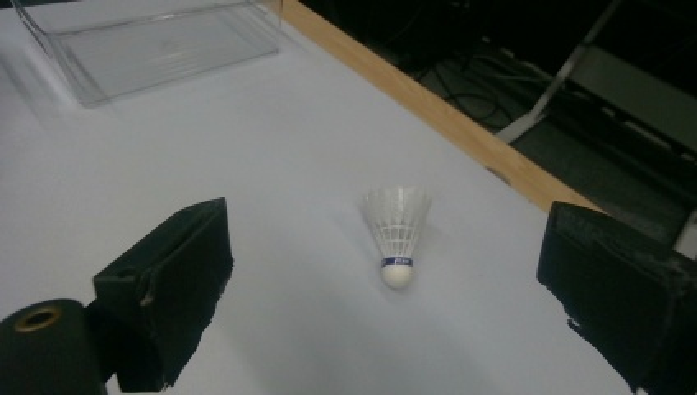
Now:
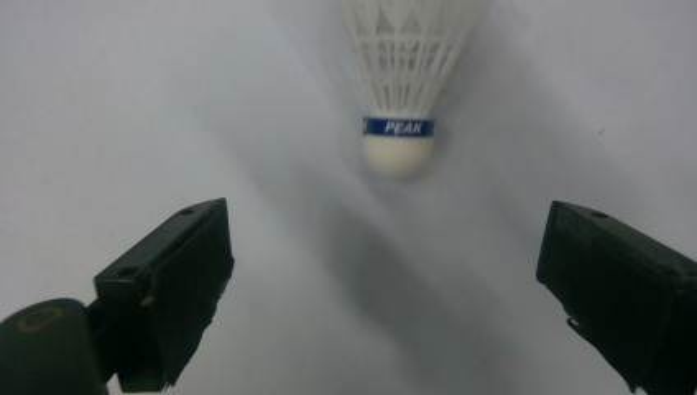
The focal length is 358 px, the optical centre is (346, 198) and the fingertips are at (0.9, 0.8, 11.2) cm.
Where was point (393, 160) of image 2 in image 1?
[398, 274]
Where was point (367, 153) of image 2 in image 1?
[384, 275]
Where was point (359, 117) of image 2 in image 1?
[378, 262]
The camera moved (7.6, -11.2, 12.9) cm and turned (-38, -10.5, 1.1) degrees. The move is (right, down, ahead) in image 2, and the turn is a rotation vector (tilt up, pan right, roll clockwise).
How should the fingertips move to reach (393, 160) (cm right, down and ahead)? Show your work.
Match in image 1: (398, 274)
Lens distortion: small
With the camera's turn undone = (398, 274) rotated by (38, 10.5, -1.1) degrees = (478, 18)
Disparity in y = 18 - 160 = -142 px
Pixels from centre = 18 - 198 = -180 px
Depth = (focal length · move down - pixels from centre · move ahead) / disparity = (358 · (-11.2) - (-180) · 12.9) / (-142) = (-4009.6 - (-2322)) / (-142) = -1687.6 / (-142) = 11.9 cm
Right of the camera = (x - centre x) · depth / focal length = (393 - 346) · 11.9 / 358 = 1.6 cm
Down from the camera = (y - centre y) · depth / focal length = (160 - 198) · 11.9 / 358 = -1.3 cm
From the fingertips = (right, down, depth) - fingertips = (1.6, -1.3, 11.9) - (0.9, 0.8, 11.2) = (0.7, -2.1, 0.7) cm
Between the fingers? no
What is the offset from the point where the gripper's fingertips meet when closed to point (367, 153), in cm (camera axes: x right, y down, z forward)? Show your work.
Match in image 1: (384, 275)
Lens distortion: small
With the camera's turn undone = (384, 275) rotated by (38, 10.5, -1.1) degrees = (461, 20)
Disparity in y = 20 - 153 = -133 px
Pixels from centre = 20 - 198 = -178 px
Depth = (focal length · move down - pixels from centre · move ahead) / disparity = (358 · (-11.2) - (-178) · 12.9) / (-133) = (-4009.6 - (-2296.2)) / (-133) = -1713.4 / (-133) = 12.9 cm
Right of the camera = (x - centre x) · depth / focal length = (367 - 346) · 12.9 / 358 = 0.8 cm
Down from the camera = (y - centre y) · depth / focal length = (153 - 198) · 12.9 / 358 = -1.6 cm
From the fingertips = (right, down, depth) - fingertips = (0.8, -1.6, 12.9) - (0.9, 0.8, 11.2) = (-0.1, -2.4, 1.7) cm
Between the fingers? no
